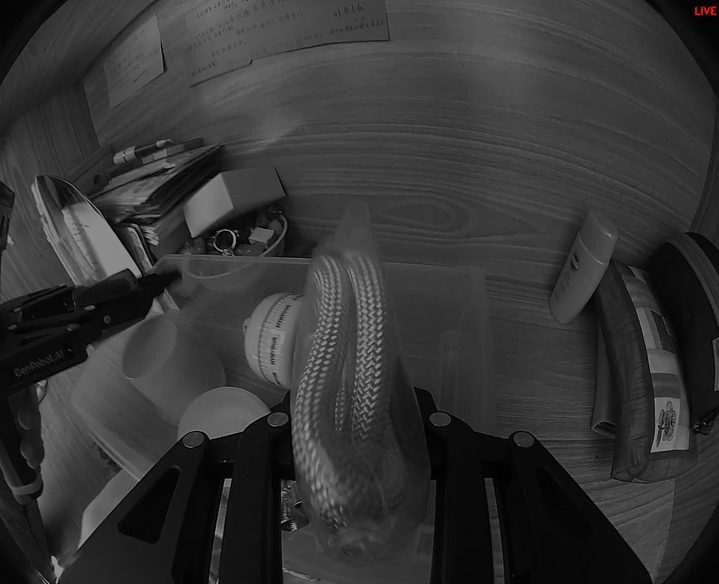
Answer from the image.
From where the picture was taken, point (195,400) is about 14 cm away.
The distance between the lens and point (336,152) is 21 cm.
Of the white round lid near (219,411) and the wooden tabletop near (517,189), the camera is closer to the white round lid.
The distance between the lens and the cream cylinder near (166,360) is 13 cm.
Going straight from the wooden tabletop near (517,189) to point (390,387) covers 20 cm.
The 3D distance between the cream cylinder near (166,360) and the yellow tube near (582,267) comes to 29 cm.
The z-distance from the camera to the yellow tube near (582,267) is 16 cm.
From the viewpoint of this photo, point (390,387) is 8 cm away.
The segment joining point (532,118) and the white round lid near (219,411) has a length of 29 cm.
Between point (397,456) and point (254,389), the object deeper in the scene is point (254,389).
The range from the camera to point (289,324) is 15 cm.
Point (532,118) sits 14 cm from the camera.
